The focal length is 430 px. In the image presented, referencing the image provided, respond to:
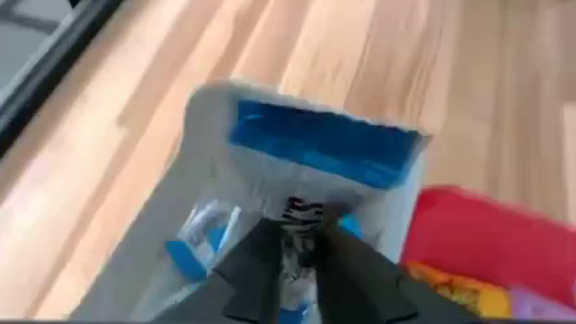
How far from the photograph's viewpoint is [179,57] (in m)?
0.380

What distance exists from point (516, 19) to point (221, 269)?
425 millimetres

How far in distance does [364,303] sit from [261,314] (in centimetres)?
1.8

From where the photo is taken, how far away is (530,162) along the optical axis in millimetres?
318

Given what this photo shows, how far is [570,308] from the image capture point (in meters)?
0.233

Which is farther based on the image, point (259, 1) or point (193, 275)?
point (259, 1)

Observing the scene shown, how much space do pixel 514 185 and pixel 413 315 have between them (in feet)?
0.933

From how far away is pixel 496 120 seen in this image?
0.340 m

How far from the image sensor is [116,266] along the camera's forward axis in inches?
9.13

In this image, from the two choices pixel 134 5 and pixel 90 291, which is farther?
pixel 134 5

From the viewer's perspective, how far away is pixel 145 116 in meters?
0.342

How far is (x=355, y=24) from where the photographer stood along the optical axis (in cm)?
40.3

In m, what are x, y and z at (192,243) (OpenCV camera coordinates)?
(-0.062, 0.052, 0.271)

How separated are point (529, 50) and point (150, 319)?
372mm

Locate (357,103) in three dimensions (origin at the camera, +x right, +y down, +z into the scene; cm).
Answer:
(5.5, -4.7, 35.0)

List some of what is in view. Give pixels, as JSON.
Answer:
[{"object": "blue-and-white packet", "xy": [324, 145]}]

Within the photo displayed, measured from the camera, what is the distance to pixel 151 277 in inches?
10.34

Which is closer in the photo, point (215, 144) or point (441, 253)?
point (441, 253)
